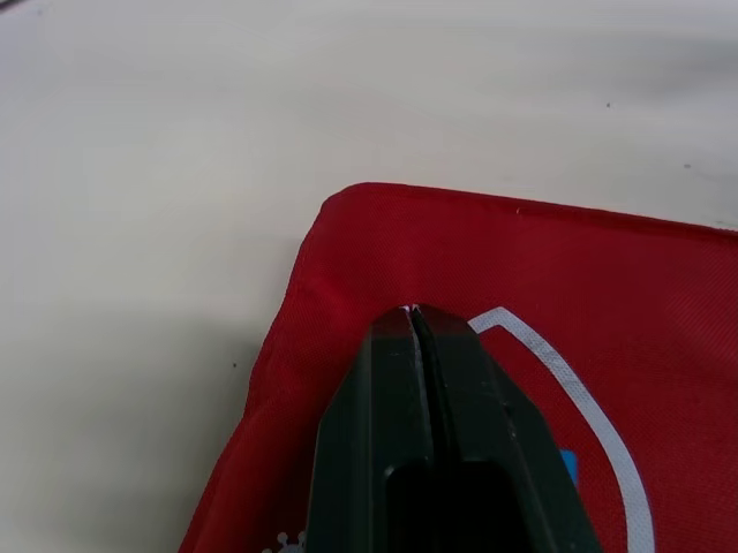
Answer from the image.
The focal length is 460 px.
I want to know how far pixel column 430, row 361 is from the camera. Answer: 7.0 cm
Report the depth value at pixel column 652, row 301. Answer: 10.3 cm
I need the actual distance from pixel column 527, row 250 to pixel column 620, row 400, not the on-screen one. Answer: 3.9 cm
